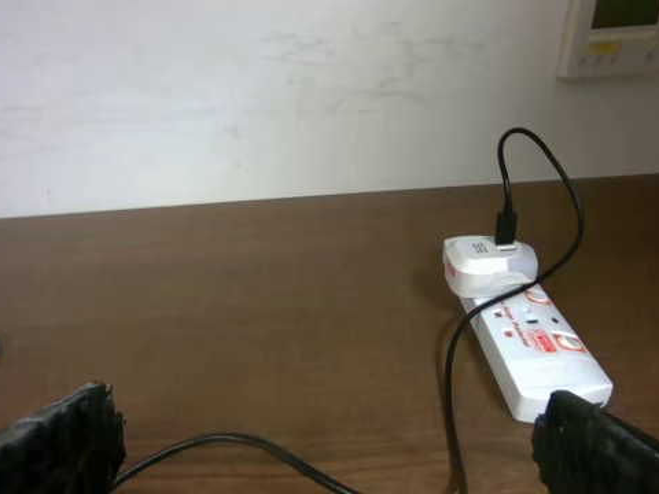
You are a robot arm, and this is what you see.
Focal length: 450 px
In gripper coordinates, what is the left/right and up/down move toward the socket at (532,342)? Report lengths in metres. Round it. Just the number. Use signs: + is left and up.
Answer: (-0.14, -0.12)
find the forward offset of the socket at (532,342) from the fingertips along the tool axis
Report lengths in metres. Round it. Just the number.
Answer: 0.19
